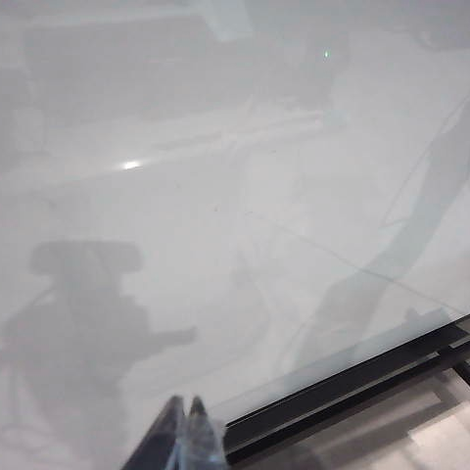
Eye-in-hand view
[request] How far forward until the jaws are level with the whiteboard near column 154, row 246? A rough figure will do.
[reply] about 24 centimeters
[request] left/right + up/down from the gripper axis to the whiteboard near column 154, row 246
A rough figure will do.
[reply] left by 5 centimeters; down by 10 centimeters
